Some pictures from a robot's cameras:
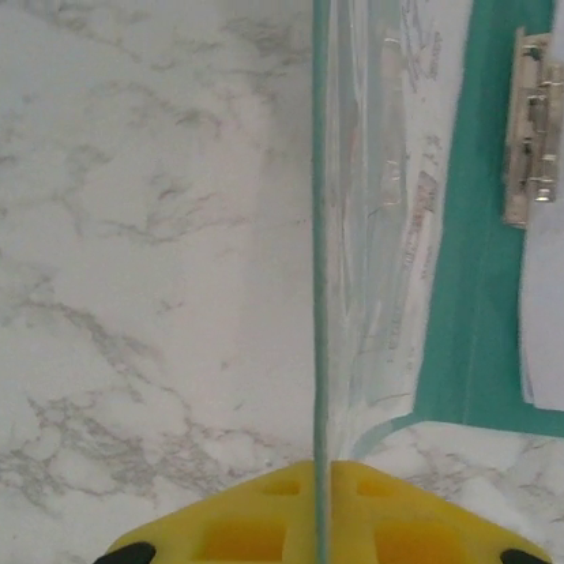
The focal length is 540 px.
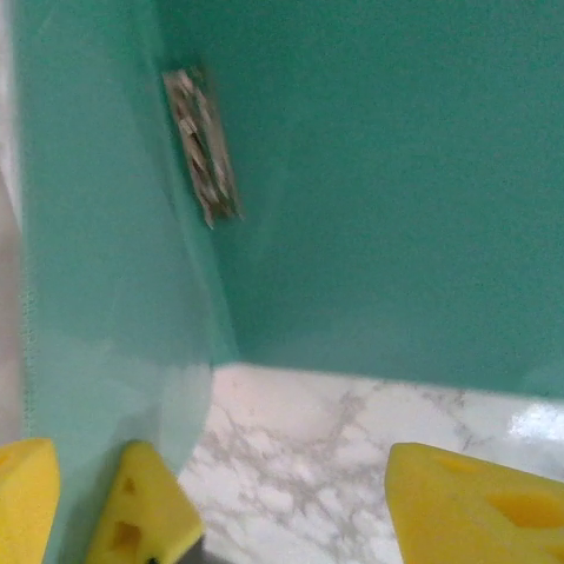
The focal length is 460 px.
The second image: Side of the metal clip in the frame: left.
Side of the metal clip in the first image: right.
